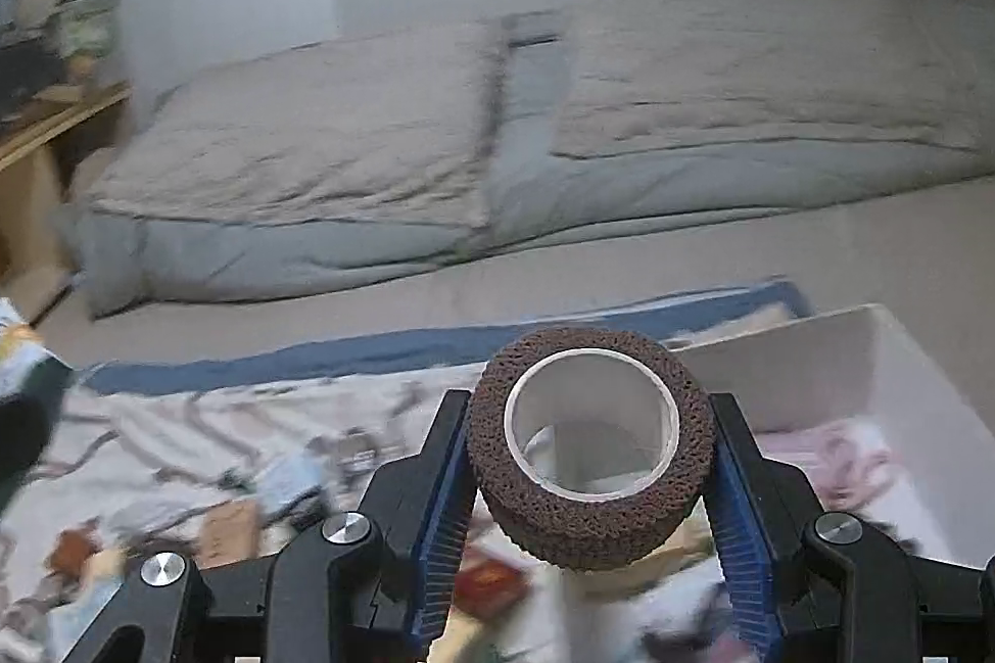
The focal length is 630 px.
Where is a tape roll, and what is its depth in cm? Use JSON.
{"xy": [622, 419], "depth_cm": 12.1}
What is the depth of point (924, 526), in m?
0.379
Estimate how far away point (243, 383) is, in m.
0.610
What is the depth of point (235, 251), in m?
0.843
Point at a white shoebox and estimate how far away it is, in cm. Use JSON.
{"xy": [962, 502], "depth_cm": 33.5}
